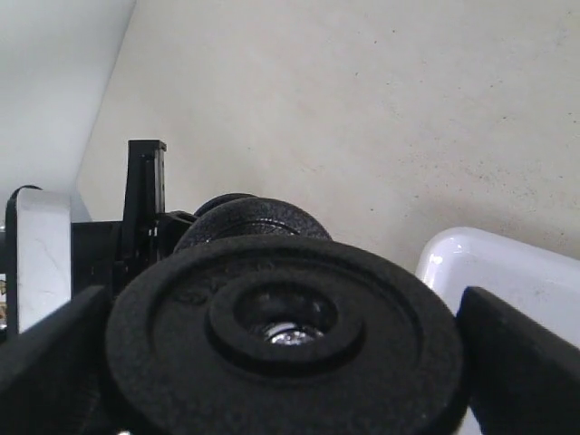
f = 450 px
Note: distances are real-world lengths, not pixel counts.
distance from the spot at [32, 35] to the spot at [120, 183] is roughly 24 cm
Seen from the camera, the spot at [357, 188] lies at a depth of 36 cm.
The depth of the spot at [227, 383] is 8 cm.
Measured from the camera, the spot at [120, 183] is 69 cm away.
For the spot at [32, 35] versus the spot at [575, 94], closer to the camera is the spot at [575, 94].
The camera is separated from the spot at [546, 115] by 27 cm.
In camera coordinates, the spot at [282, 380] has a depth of 8 cm.
